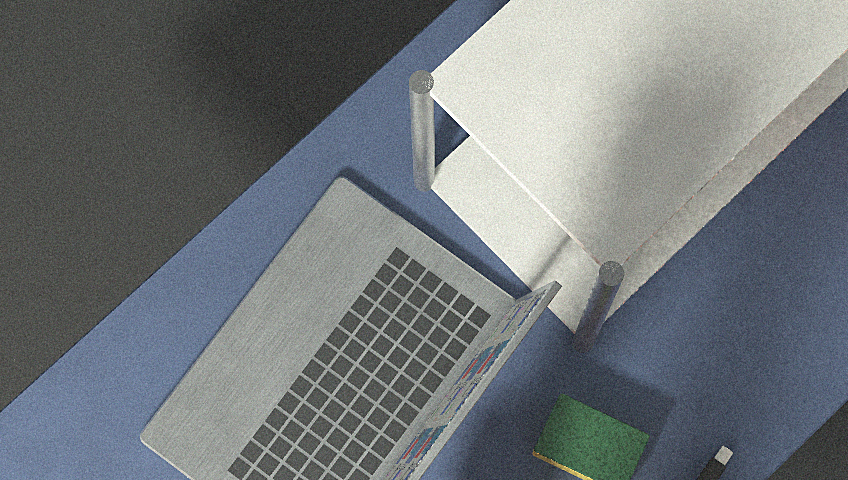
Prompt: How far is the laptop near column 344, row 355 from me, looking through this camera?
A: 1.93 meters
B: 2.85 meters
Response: A: 1.93 meters

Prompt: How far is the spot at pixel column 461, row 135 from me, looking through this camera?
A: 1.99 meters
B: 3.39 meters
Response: A: 1.99 meters

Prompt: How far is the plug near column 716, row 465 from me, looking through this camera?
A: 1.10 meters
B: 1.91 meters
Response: B: 1.91 meters

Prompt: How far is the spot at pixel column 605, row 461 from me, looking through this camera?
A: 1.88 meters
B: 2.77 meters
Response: A: 1.88 meters

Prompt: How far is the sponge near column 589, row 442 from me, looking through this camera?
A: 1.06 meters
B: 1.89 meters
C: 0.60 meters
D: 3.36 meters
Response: B: 1.89 meters

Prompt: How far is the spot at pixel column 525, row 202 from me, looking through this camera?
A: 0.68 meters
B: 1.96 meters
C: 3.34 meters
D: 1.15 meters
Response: B: 1.96 meters

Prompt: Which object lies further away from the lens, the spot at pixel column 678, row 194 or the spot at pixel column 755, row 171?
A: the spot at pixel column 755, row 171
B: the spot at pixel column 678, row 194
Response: A: the spot at pixel column 755, row 171

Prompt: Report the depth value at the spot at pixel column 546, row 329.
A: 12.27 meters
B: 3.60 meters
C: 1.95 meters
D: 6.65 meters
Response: C: 1.95 meters

